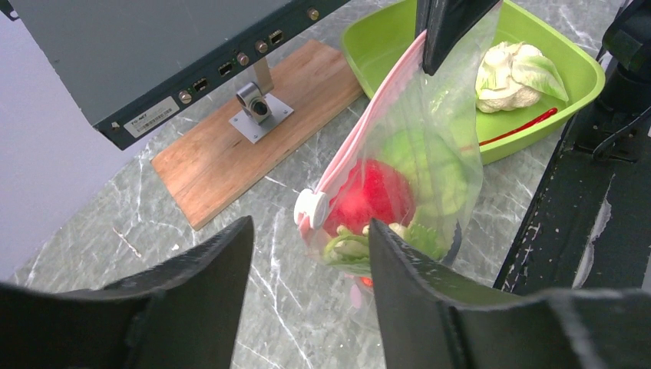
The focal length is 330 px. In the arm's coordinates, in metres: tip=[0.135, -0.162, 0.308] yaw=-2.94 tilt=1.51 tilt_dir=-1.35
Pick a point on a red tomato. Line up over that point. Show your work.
Red tomato: pixel (374, 196)
Going straight down, the gripper lands at: (311, 225)
Offset right in the picture ≈ 0.026 m
Offset up in the picture ≈ 0.036 m
Picture right, in the arm's axes = (cos(yaw), sin(yaw)) = (cos(-2.94), sin(-2.94)) = (-0.980, -0.200)
Picture up, in the arm's axes = (-sin(yaw), cos(yaw)) = (0.200, -0.980)
Move = offset right × picture right + offset up × picture up = 0.026 × (-0.980, -0.200) + 0.036 × (0.200, -0.980) = (-0.018, -0.040) m
Target = tip + move = (0.135, -0.162) + (-0.018, -0.040) = (0.117, -0.202) m
Distance to move = √((-0.018)² + (-0.040)²) = 0.044 m
Already lined up (within 0.02 m)? 0.044 ≥ 0.02, so no
